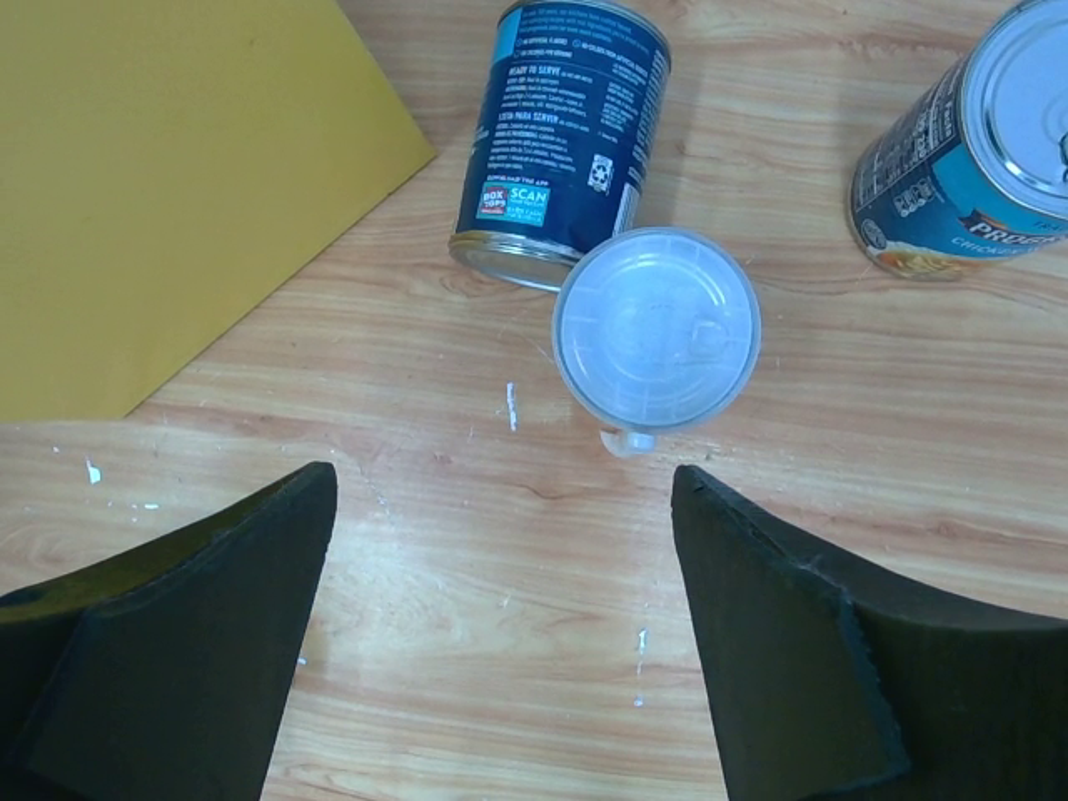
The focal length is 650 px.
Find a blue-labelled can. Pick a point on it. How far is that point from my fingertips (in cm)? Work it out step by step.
Where the fingertips would meet: pixel (501, 481), depth: about 14.9 cm
Blue-labelled can: pixel (579, 67), depth: about 27.0 cm
Ahead = object depth - fingertip depth = 27.0 - 14.9 = 12.1 cm
Right of the fingertips: about 2.8 cm
Down from the fingertips: about -15.7 cm
Total distance = sqrt(ahead^2 + right^2 + down^2) = sqrt(12.1^2 + 2.8^2 + (-15.7)^2) = 20.0 cm
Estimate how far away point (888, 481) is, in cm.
33.2
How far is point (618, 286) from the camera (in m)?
0.208
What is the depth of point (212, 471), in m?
0.373
